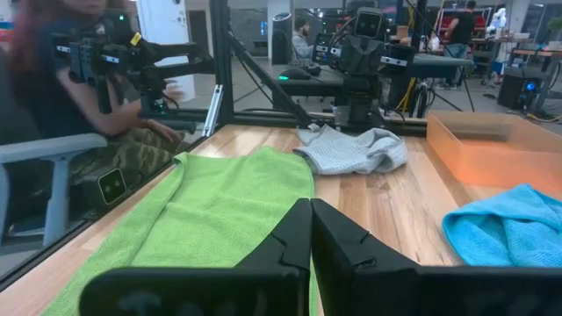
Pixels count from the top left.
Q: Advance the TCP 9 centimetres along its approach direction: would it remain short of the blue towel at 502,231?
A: Yes
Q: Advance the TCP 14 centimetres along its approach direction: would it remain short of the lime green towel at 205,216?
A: Yes
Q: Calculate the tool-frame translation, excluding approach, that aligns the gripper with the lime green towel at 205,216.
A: Left 117 millimetres, down 156 millimetres
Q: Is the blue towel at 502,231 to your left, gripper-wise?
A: No
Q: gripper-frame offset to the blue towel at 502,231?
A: Right 257 millimetres, down 148 millimetres, forward 196 millimetres
